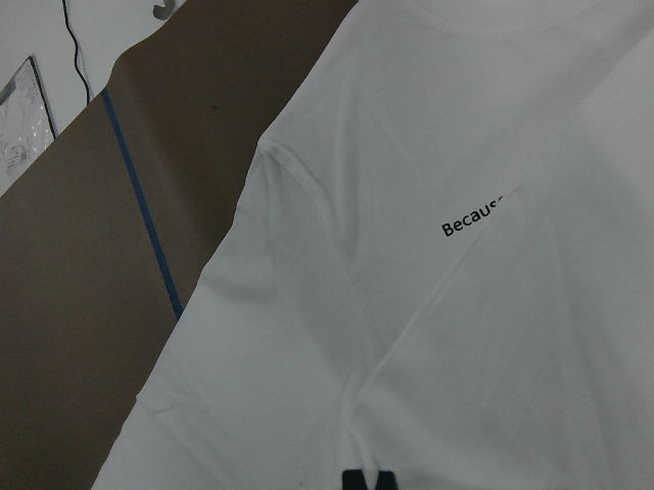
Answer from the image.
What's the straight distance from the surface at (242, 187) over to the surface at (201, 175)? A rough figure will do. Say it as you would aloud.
two inches
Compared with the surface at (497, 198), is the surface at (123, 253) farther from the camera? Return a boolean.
true
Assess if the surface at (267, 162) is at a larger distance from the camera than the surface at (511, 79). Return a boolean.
true
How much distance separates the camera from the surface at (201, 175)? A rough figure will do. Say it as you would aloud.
seventeen inches
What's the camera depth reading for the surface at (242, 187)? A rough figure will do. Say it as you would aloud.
sixteen inches
